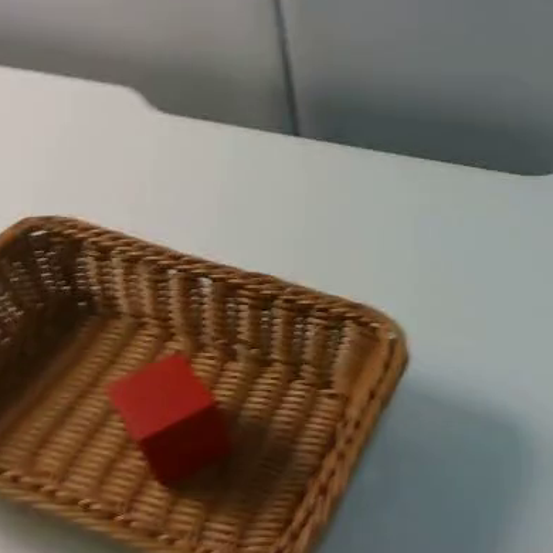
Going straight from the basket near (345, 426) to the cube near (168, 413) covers 105 millimetres.
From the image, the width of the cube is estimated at 52 millimetres.
